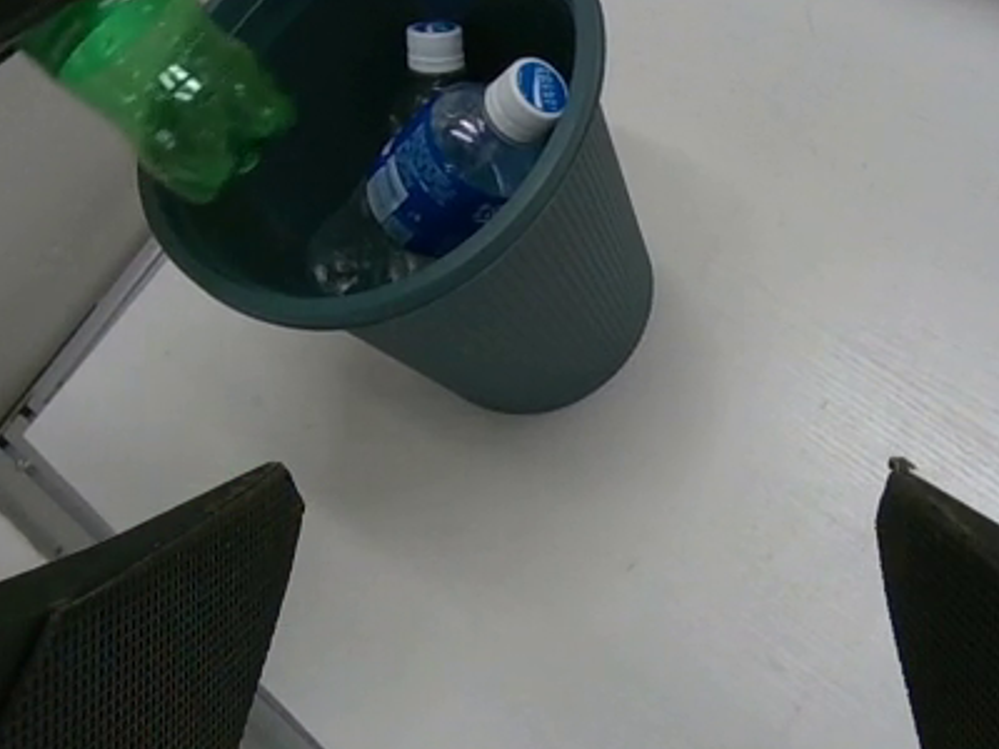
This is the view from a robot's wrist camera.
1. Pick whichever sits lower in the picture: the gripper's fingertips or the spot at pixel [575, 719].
the spot at pixel [575, 719]
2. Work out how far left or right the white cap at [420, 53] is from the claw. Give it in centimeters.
left: 10.7 cm
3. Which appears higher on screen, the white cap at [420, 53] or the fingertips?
the white cap at [420, 53]
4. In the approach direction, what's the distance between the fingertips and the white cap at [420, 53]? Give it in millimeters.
approximately 388 mm
